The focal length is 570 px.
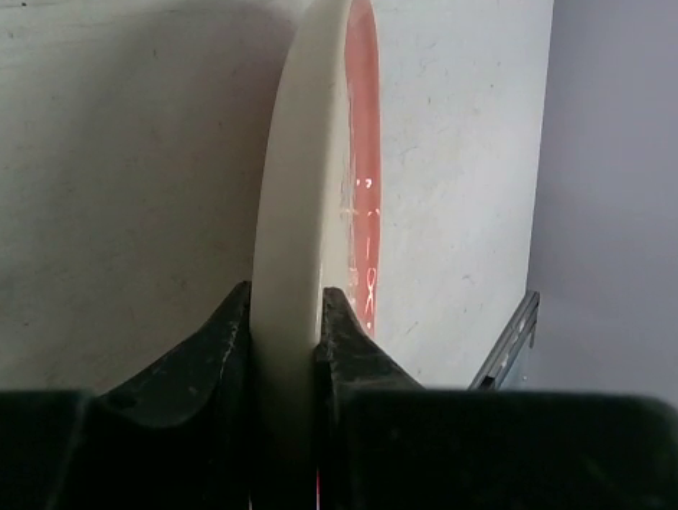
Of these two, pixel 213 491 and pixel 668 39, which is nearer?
pixel 213 491

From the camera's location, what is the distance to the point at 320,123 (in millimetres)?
110

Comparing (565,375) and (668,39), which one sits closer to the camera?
(668,39)

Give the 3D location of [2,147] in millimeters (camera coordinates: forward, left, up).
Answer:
(136, 84, 27)

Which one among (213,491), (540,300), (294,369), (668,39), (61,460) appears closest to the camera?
(61,460)

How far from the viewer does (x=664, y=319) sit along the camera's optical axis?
2.359ft

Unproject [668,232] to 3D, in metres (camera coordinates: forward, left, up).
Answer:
(0.674, -0.385, 0.027)

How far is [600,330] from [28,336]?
2.478ft

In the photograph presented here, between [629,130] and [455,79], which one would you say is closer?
[455,79]

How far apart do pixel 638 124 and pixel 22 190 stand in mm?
663

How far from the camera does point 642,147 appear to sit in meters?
0.649

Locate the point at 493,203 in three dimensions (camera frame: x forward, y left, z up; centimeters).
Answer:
(53.1, -14.2, 4.8)

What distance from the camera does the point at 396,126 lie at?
32.5 centimetres

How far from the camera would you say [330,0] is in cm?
13.9

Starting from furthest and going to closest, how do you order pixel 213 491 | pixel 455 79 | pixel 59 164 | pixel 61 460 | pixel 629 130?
pixel 629 130 → pixel 455 79 → pixel 59 164 → pixel 213 491 → pixel 61 460

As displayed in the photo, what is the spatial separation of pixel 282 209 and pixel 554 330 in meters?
0.771

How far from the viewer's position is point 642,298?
0.722 m

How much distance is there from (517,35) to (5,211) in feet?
1.525

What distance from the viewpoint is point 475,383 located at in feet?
2.010

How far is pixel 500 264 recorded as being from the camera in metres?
0.597

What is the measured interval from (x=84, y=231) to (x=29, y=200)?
1.9cm

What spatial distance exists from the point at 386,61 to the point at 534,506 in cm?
29.4

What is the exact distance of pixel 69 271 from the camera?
161 millimetres
